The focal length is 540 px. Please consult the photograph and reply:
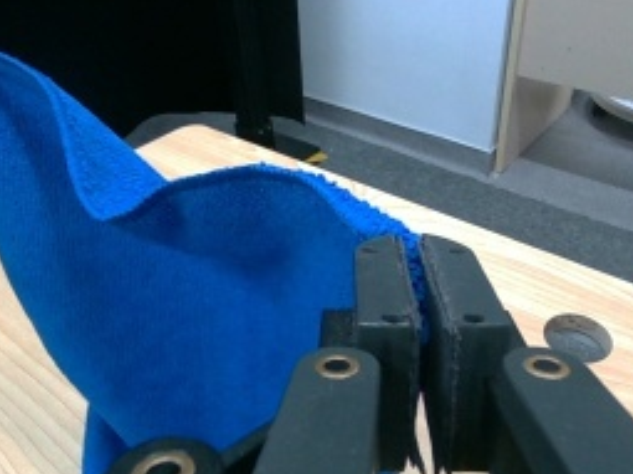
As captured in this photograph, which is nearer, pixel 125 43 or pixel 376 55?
pixel 125 43

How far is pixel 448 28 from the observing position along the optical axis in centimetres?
149.3

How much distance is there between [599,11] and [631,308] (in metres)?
1.108

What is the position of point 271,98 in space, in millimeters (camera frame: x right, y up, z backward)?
(-136, 439, -1729)

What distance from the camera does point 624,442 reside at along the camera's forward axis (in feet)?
0.174

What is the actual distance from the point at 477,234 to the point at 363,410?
1.517 feet

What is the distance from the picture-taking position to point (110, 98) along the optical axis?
144.7cm

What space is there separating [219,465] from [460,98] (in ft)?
5.426

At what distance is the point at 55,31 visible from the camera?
4.265 feet

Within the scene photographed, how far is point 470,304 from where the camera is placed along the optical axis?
3.19 inches

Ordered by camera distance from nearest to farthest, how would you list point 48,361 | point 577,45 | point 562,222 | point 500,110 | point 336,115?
point 48,361 → point 577,45 → point 562,222 → point 500,110 → point 336,115

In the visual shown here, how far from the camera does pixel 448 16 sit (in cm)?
147.6

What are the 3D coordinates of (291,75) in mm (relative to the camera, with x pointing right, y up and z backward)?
(-71, 494, -1670)

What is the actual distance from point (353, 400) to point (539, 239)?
1429mm

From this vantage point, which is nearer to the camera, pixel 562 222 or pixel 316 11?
pixel 562 222

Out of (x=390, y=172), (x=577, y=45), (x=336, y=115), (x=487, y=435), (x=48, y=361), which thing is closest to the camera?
(x=487, y=435)

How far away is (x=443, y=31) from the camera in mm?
1511

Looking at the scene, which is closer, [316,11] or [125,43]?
[125,43]

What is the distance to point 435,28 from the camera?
1.521 metres

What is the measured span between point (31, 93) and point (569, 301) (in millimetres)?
393

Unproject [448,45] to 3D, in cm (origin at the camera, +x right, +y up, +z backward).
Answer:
(38.0, 54.8, -152.4)

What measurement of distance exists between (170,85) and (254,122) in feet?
0.966

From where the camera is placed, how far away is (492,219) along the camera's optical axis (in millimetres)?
1459
